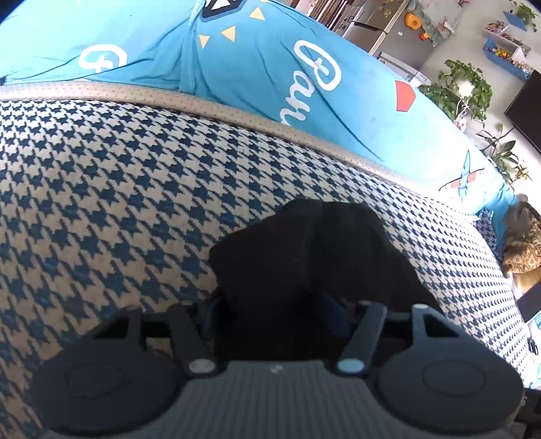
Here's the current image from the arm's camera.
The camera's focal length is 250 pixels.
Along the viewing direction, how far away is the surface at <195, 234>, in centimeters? 18.1 centimeters
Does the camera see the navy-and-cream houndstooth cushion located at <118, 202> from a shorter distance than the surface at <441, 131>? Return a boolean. true
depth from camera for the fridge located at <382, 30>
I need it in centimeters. 147.0 centimeters
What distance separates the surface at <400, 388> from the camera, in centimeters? 4.8 centimeters
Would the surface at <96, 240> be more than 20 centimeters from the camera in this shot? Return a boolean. false
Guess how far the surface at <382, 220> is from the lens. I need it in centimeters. 30.8 centimeters
